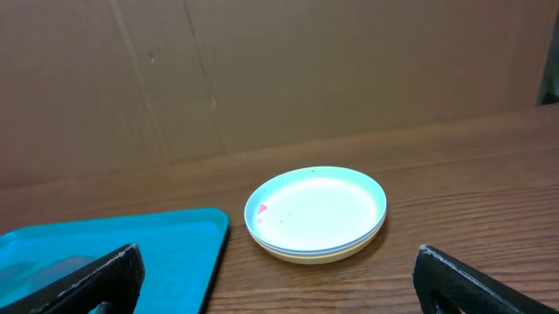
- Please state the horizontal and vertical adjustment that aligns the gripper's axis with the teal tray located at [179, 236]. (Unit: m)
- 0.142 m to the left, 0.203 m down
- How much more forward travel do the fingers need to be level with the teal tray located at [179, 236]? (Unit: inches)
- 9.8 in
